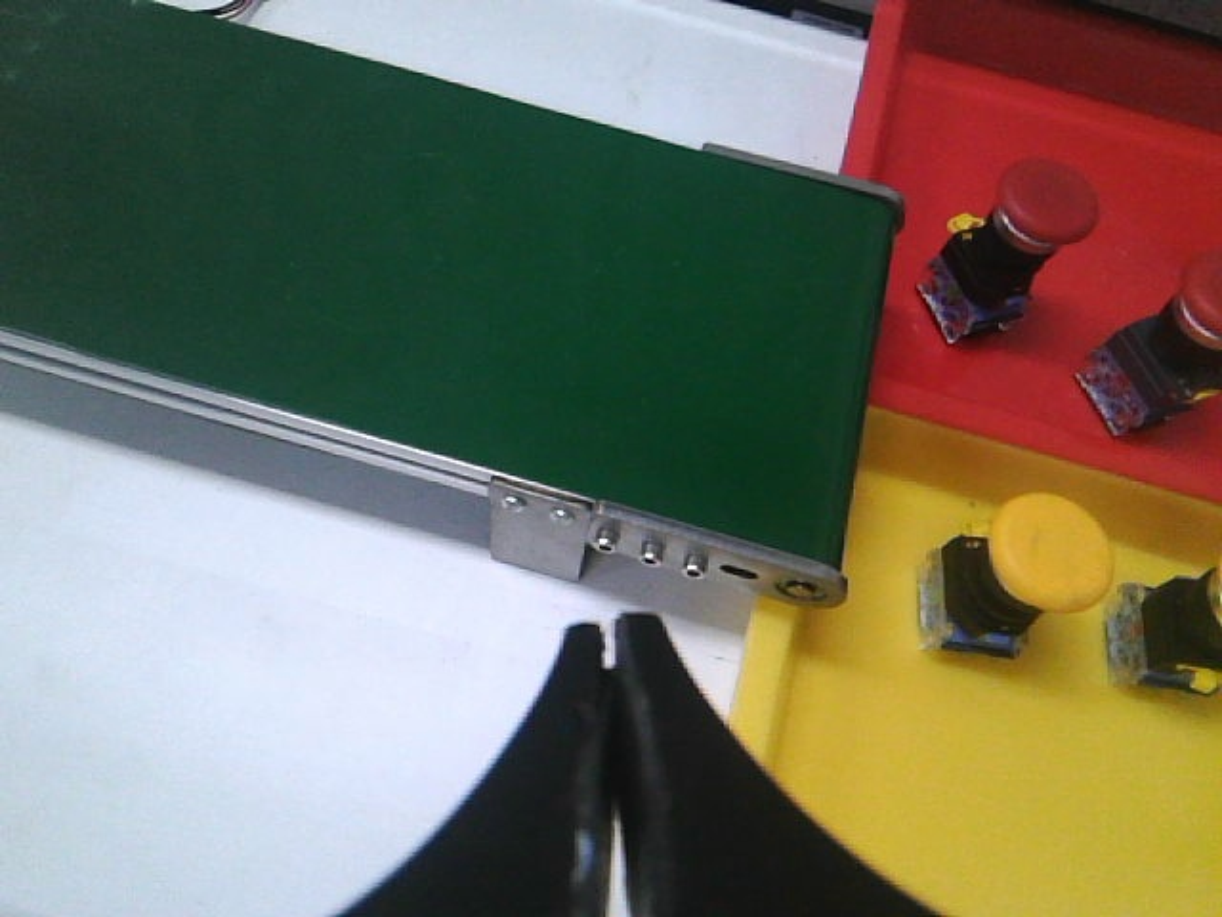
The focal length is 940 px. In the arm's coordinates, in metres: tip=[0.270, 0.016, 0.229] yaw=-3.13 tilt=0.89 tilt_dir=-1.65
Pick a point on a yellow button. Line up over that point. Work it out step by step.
Yellow button: pixel (1051, 553)
Where the gripper would land: (552, 877)
Gap right in the picture ≈ 0.144 m
Gap up in the picture ≈ 0.081 m
Picture right, in the arm's axes = (cos(yaw), sin(yaw)) = (cos(-3.13), sin(-3.13)) = (-1.000, -0.012)
Picture up, in the arm's axes = (-sin(yaw), cos(yaw)) = (0.012, -1.000)
Move = gap right × picture right + gap up × picture up = 0.144 × (-1.000, -0.012) + 0.081 × (0.012, -1.000) = (-0.143, -0.083) m
New position = tip + move = (0.270, 0.016) + (-0.143, -0.083) = (0.127, -0.067) m
Length of the move = √((-0.143)² + (-0.083)²) = 0.165 m
Lined up before the move (within 0.02 m)? 0.165 ≥ 0.02, so no
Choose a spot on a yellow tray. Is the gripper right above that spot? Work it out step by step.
Yellow tray: pixel (1024, 784)
Where the gripper would land: (552, 877)
Gap right in the picture ≈ 0.160 m
Gap up in the picture ≈ 0.028 m
Picture right, in the arm's axes = (cos(yaw), sin(yaw)) = (cos(-3.13), sin(-3.13)) = (-1.000, -0.012)
Picture up, in the arm's axes = (-sin(yaw), cos(yaw)) = (0.012, -1.000)
Move = gap right × picture right + gap up × picture up = 0.160 × (-1.000, -0.012) + 0.028 × (0.012, -1.000) = (-0.160, -0.030) m
New position = tip + move = (0.270, 0.016) + (-0.160, -0.030) = (0.110, -0.014) m
Length of the move = √((-0.160)² + (-0.030)²) = 0.163 m
Lined up (within 0.02 m)? 0.163 ≥ 0.02, so no
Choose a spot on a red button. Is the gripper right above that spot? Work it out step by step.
Red button: pixel (1045, 199)
Where the gripper would land: (552, 877)
Gap right in the picture ≈ 0.171 m
Gap up in the picture ≈ 0.215 m
Picture right, in the arm's axes = (cos(yaw), sin(yaw)) = (cos(-3.13), sin(-3.13)) = (-1.000, -0.012)
Picture up, in the arm's axes = (-sin(yaw), cos(yaw)) = (0.012, -1.000)
Move = gap right × picture right + gap up × picture up = 0.171 × (-1.000, -0.012) + 0.215 × (0.012, -1.000) = (-0.168, -0.217) m
New position = tip + move = (0.270, 0.016) + (-0.168, -0.217) = (0.102, -0.201) m
Length of the move = √((-0.168)² + (-0.217)²) = 0.274 m
Lined up (within 0.02 m)? 0.274 ≥ 0.02, so no
